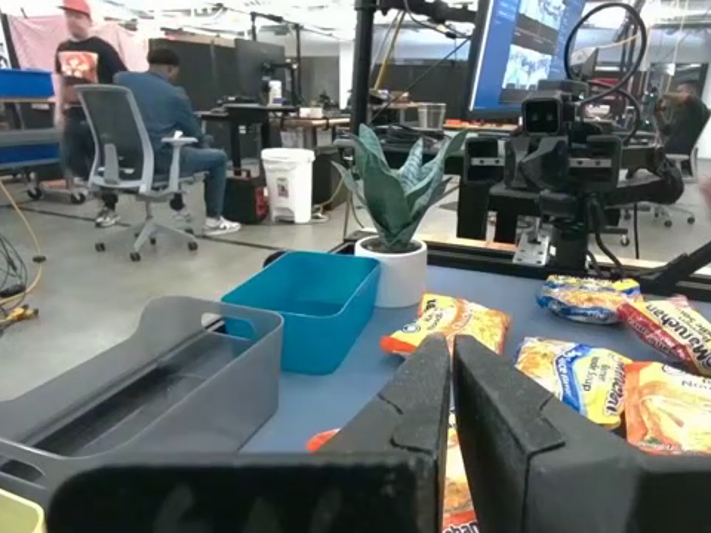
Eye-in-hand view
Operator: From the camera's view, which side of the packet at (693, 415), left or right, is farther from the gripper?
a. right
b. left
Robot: a.
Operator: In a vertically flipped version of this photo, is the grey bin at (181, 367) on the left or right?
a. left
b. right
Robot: a.
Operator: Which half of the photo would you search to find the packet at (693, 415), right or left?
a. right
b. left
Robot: a.
